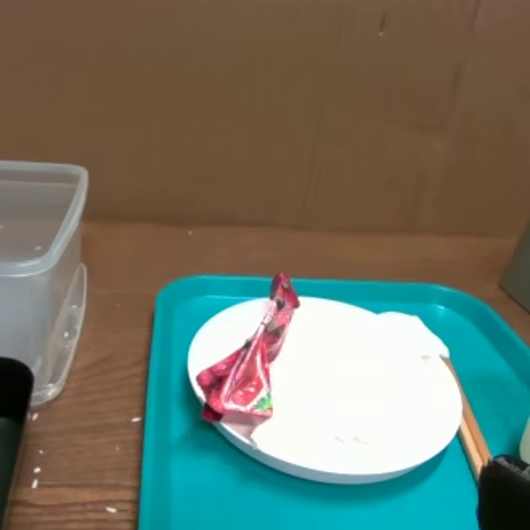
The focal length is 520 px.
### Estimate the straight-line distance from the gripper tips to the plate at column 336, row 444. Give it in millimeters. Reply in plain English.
Right now, the plate at column 336, row 444 is 249 millimeters from the gripper tips.

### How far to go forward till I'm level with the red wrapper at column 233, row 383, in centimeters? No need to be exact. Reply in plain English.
Along the gripper's pointing direction, the red wrapper at column 233, row 383 lies ahead of the fingertips by 19 centimeters.

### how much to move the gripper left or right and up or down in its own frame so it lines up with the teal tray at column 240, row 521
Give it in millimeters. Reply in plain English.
Aligning the claw with the teal tray at column 240, row 521 in the tool frame takes 4 millimeters right and 161 millimeters down.

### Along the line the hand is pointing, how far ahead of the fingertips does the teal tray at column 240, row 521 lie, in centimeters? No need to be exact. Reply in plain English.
Counting only the direction the gripper points, the teal tray at column 240, row 521 is ahead of the jaw tips by 12 centimeters.

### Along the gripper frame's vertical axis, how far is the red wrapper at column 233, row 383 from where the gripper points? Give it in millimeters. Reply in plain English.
For the arm to point straight at the red wrapper at column 233, row 383, its up/down shift in the gripper's frame is 115 millimeters down.

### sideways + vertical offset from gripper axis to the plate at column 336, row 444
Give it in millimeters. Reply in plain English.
The in-plane displacement from the gripper axis to the plate at column 336, row 444 amounts to 65 millimeters right and 158 millimeters down.

